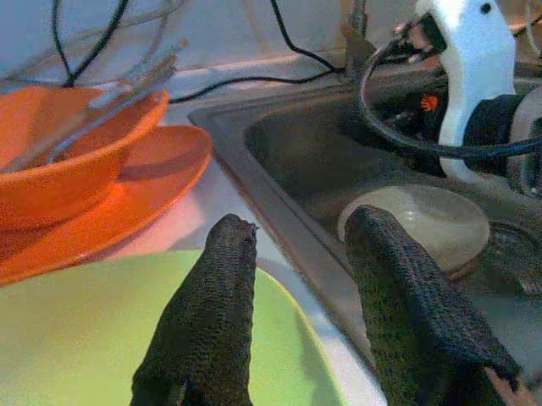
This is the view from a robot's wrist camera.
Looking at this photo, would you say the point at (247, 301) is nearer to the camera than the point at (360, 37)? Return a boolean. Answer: true
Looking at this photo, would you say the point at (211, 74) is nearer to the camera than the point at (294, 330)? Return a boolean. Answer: false
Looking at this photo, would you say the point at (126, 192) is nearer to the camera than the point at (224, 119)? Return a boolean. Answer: true
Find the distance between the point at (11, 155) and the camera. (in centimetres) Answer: 26.4
